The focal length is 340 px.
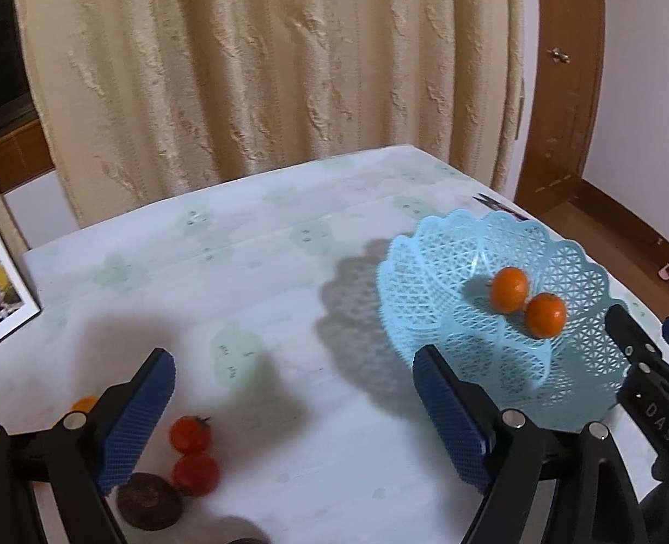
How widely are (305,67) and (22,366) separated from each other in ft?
2.074

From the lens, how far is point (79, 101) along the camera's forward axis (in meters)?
0.402

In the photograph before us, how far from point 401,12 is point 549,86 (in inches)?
42.20

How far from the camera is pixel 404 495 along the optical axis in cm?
16.6

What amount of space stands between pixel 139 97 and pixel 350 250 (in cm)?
42.2

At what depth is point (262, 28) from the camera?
0.514 meters

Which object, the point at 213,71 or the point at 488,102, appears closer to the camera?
the point at 213,71

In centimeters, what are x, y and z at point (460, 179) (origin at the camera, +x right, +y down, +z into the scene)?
(18.9, -13.4, 45.9)

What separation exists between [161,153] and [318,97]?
1.005 feet

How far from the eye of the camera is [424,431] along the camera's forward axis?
0.651 feet

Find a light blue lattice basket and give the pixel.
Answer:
(575, 275)

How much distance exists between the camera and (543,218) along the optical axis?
1.726m

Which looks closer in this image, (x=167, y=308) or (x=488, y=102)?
(x=167, y=308)

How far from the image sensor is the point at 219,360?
0.792ft

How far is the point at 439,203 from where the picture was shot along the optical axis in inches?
15.94

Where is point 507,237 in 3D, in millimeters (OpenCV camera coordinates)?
(166, -31, 288)

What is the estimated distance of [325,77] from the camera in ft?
1.799

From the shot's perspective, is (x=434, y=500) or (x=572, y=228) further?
(x=572, y=228)
